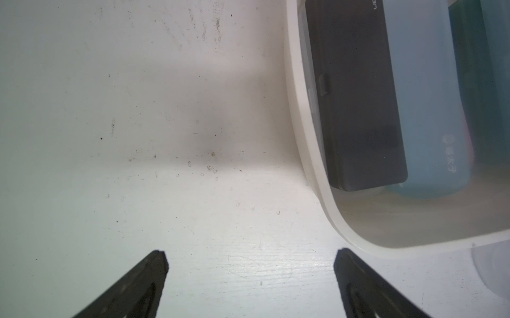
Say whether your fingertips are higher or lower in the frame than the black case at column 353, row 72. lower
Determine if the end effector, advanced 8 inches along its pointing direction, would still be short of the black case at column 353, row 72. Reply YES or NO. NO
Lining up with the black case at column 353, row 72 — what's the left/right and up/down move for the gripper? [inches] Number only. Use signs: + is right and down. (3.8, -3.1)
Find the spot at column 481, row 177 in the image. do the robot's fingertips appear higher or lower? lower
